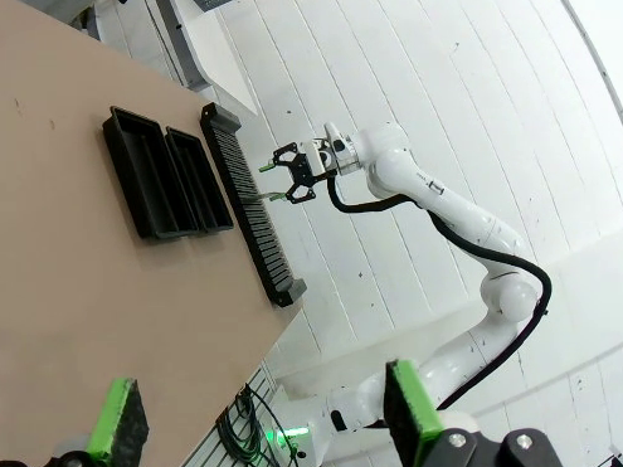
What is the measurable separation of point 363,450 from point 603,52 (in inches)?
94.14

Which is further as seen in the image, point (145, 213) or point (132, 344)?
point (145, 213)

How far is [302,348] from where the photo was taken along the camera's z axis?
7.118ft

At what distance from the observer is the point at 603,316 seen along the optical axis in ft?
6.393

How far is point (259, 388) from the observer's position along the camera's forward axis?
1.058 metres

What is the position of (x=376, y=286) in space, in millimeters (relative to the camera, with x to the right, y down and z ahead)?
(308, 246, 2113)

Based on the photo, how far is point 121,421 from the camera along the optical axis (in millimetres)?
111

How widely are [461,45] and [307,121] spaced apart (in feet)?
2.813

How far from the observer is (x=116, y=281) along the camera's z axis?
469 millimetres

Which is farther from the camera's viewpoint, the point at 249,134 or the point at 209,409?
the point at 249,134

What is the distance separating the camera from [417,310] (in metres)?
2.084

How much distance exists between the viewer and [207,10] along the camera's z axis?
1558 mm

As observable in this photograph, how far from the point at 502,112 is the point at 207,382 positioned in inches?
76.81

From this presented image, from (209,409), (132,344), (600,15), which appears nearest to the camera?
(132,344)

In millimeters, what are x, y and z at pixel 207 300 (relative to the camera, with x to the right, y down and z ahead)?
(-158, 101, 675)

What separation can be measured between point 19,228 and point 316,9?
2139 mm

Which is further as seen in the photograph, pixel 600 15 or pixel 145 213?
pixel 600 15

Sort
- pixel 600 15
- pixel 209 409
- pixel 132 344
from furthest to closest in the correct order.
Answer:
pixel 600 15, pixel 209 409, pixel 132 344

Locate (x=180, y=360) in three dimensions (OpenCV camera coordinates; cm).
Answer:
(-16.1, 15.8, 53.5)

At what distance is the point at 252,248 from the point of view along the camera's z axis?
0.964m

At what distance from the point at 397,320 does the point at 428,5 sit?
155.7 centimetres

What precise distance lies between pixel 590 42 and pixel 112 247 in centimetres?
241.7

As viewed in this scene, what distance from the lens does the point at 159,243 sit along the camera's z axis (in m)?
0.597
